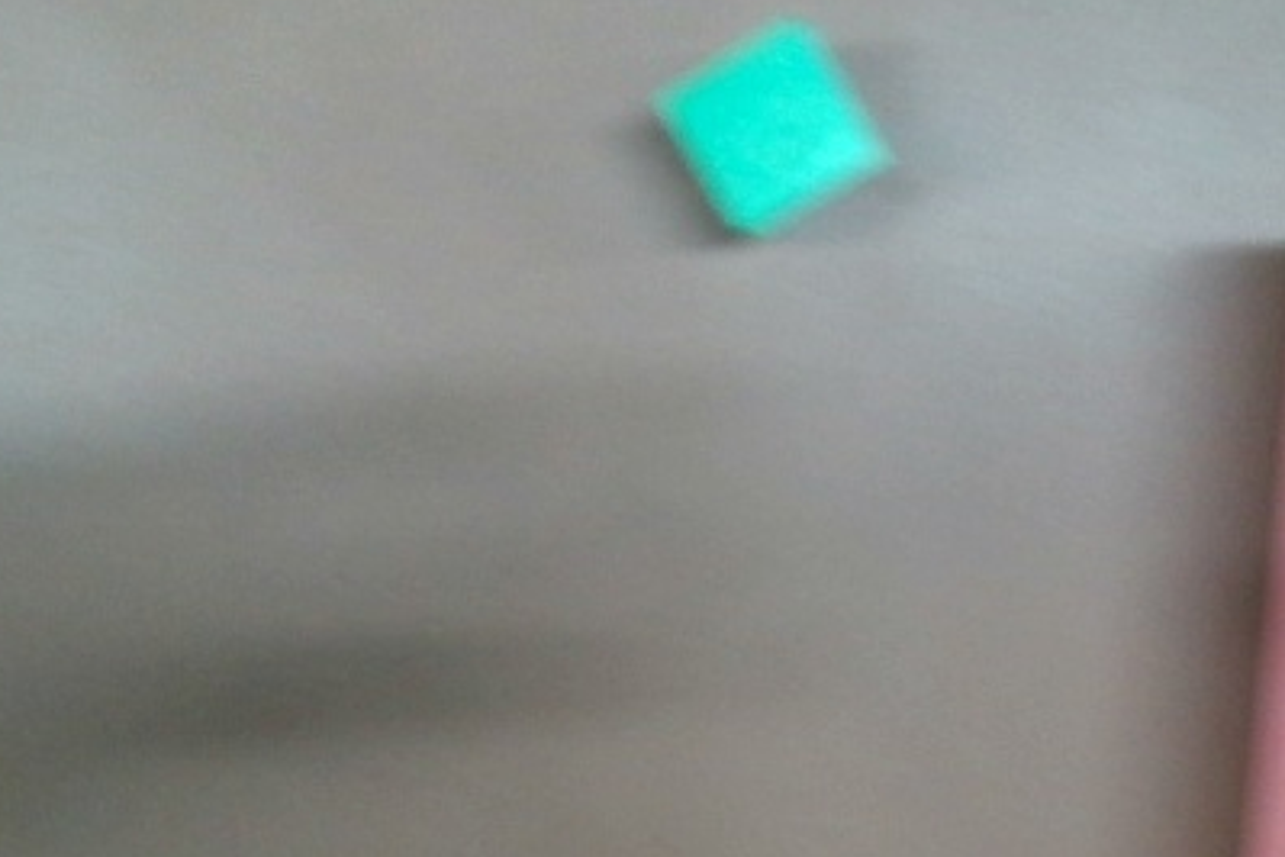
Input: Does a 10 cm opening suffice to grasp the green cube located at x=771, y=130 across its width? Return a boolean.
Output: True
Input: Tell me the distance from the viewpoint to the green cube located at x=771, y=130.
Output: Its depth is about 15 in.
